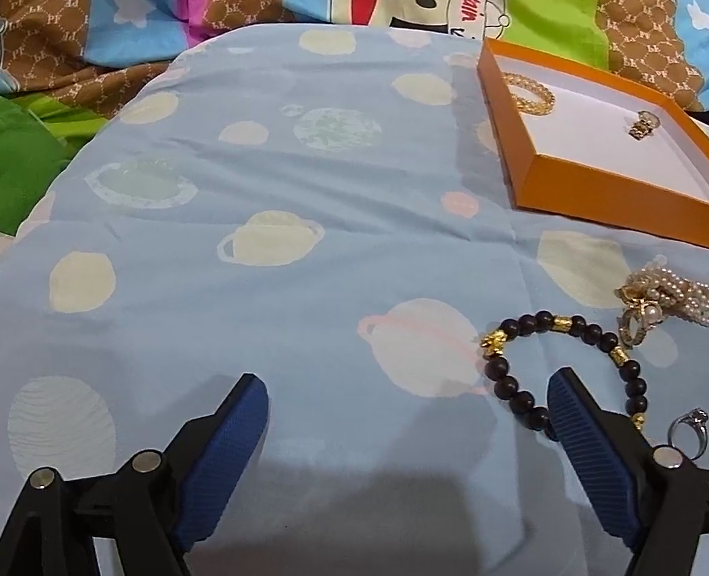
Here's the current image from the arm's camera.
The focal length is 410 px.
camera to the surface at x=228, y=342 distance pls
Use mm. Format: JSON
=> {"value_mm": 143}
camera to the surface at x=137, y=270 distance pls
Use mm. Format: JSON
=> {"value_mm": 159}
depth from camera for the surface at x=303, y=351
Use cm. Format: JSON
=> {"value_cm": 14.3}
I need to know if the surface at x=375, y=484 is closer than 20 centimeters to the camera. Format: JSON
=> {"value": true}
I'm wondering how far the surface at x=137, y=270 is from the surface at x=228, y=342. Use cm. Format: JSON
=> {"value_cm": 5.6}
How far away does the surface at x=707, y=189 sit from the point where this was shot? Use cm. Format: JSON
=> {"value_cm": 24.1}
